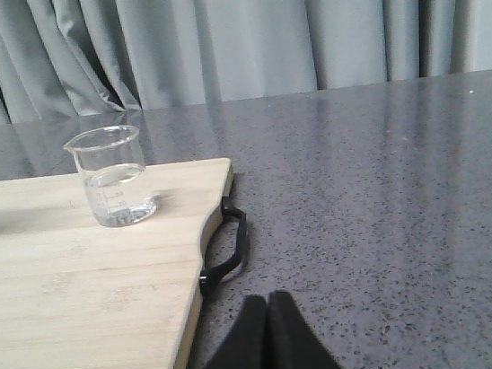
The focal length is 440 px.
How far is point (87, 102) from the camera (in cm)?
75.1
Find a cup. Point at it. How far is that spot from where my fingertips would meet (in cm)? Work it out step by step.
Where the fingertips would meet: at (274, 325), depth ≈ 11.7 cm
Cup: at (109, 161), depth ≈ 30.2 cm
Ahead = object depth − fingertip depth = 30.2 − 11.7 = 18.5 cm
Right of the fingertips ≈ -11.1 cm
Down from the fingertips ≈ -6.2 cm
Distance = √(ahead² + right² + down²) = √(18.5² + (-11.1)² + (-6.2)²) = 22.4 cm
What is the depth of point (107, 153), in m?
0.299
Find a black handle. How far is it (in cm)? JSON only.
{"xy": [211, 276], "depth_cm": 25.9}
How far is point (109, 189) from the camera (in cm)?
30.8
